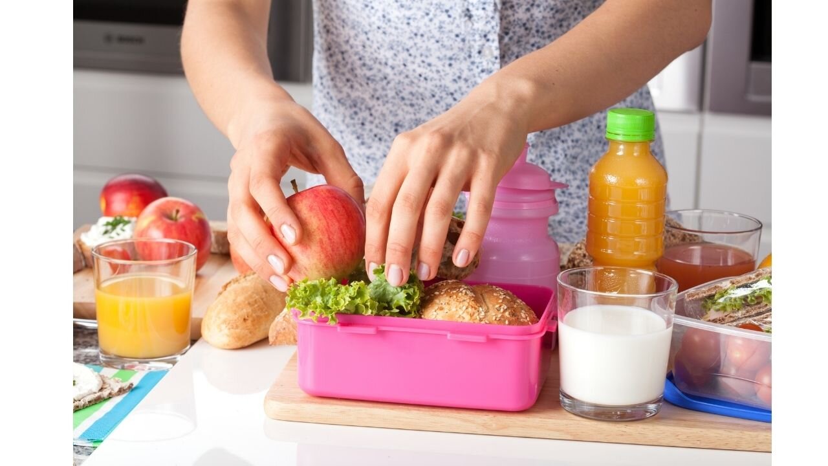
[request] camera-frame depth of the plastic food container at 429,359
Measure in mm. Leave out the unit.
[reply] 967
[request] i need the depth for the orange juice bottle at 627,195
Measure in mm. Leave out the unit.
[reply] 1043
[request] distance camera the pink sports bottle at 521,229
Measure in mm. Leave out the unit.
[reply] 1070
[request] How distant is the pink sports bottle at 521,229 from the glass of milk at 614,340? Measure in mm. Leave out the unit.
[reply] 162
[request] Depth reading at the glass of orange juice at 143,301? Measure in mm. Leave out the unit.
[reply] 1120
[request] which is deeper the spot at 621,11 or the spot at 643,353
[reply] spot at 621,11
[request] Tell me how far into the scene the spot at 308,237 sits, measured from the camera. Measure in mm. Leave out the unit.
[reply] 996
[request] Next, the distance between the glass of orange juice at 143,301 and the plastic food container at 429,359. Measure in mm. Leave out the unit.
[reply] 277
